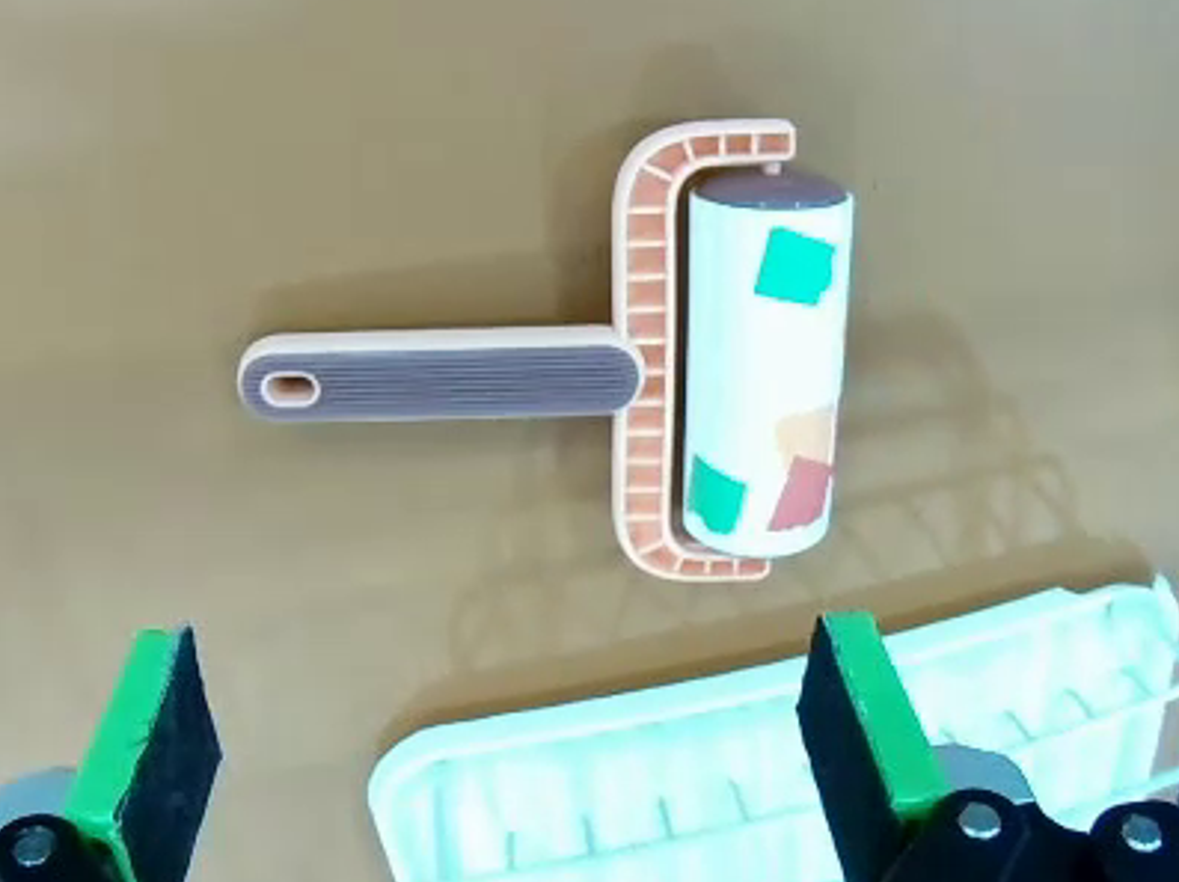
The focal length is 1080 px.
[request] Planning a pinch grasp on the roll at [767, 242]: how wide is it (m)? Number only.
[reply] 0.043
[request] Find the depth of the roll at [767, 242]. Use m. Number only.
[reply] 0.260
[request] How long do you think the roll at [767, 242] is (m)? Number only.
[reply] 0.108
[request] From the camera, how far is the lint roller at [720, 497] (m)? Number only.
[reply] 0.292
